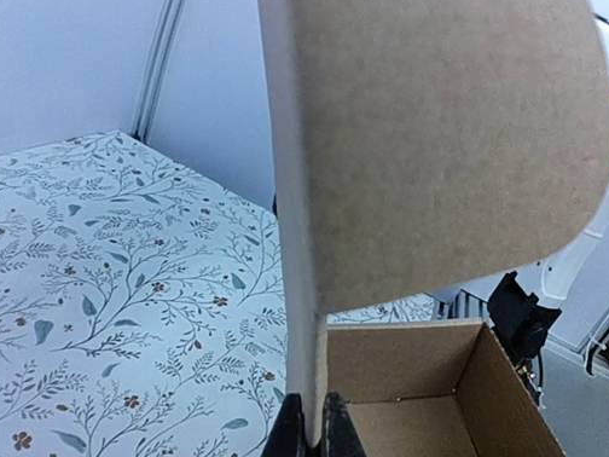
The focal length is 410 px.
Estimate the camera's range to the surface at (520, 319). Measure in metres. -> 0.429 metres.
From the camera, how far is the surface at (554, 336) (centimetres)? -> 66.3 centimetres.
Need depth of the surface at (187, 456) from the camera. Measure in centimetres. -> 29.7 centimetres.
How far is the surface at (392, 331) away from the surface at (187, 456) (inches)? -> 8.7 inches.
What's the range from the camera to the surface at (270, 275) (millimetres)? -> 562 millimetres.
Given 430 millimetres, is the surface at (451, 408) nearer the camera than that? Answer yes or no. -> Yes.
